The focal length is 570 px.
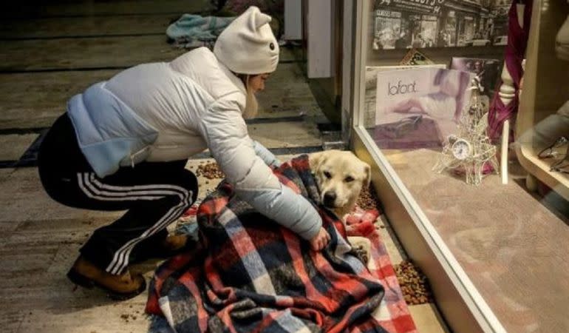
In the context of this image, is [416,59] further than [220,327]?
Yes

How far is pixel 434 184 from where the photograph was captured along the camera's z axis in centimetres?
187

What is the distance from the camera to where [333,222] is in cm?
159

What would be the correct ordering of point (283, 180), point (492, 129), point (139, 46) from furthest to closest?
point (139, 46), point (492, 129), point (283, 180)

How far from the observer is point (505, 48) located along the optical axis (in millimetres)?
1902

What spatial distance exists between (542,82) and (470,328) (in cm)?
78

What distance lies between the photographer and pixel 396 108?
2092 millimetres

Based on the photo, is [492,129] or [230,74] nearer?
[230,74]

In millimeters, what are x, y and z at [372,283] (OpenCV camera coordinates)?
(219, 293, 1427)

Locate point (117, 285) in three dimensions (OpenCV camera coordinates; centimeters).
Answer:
(-45, 32, 154)

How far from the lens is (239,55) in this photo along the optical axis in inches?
53.1

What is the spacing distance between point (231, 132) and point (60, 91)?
7.65 ft

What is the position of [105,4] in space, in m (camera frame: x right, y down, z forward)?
(-2.04, -1.85, 6.50)

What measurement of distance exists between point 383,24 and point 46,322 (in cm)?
148

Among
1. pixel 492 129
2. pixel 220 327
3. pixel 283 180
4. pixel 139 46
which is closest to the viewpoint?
pixel 220 327

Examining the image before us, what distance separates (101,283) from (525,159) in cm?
129

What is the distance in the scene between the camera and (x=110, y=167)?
1399mm

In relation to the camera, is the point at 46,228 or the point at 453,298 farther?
the point at 46,228

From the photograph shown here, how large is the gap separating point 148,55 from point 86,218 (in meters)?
2.42

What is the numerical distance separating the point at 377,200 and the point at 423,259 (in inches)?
18.0

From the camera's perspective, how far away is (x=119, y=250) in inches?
59.1

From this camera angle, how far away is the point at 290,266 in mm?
1458

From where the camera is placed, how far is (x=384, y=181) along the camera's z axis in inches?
77.1
